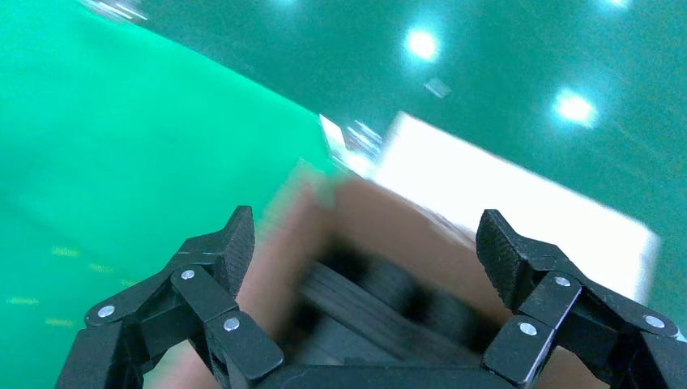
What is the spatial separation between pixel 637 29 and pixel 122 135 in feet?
2.645

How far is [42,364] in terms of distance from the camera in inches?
17.15

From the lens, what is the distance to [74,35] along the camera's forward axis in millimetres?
596

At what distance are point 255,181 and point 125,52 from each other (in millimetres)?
334

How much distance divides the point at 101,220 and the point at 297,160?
0.939 feet

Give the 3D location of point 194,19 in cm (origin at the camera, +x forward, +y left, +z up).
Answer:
(59.6, 25.8, 30.5)

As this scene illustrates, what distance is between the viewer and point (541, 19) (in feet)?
1.819

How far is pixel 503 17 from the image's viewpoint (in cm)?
55.9

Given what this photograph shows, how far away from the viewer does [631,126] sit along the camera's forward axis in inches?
19.35

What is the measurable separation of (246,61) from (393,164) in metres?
0.290

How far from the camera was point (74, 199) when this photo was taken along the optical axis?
0.503m

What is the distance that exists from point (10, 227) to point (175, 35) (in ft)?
1.239

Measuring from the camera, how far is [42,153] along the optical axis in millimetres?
529

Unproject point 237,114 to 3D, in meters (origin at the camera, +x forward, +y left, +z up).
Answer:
(0.533, 0.163, 0.127)

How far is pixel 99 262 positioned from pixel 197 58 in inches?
13.38

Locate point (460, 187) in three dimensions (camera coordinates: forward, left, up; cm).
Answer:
(47.8, -15.5, 1.5)

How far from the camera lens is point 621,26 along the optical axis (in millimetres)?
543

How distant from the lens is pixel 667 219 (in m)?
0.445
